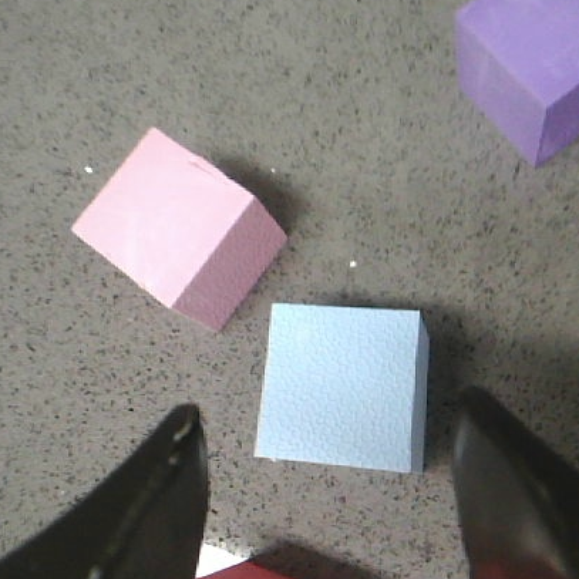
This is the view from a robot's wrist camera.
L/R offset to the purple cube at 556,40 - right 0.091 m
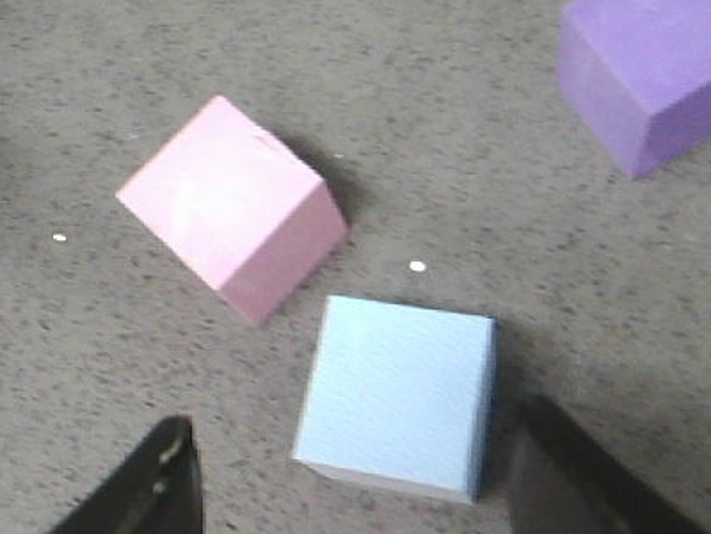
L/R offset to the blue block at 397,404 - right 0.013 m
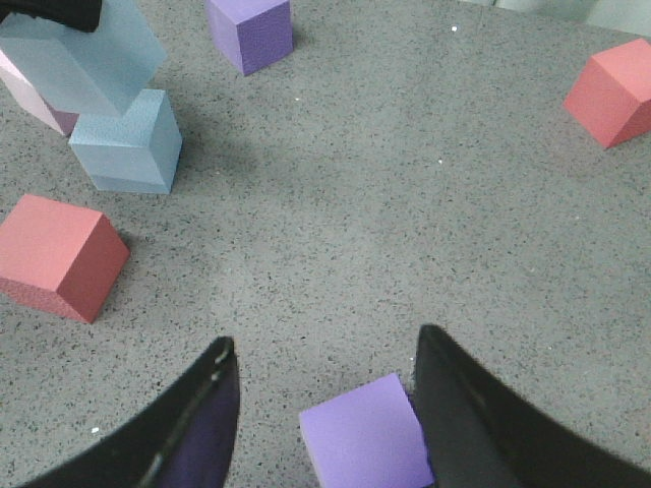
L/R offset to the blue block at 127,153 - left 0.152 m
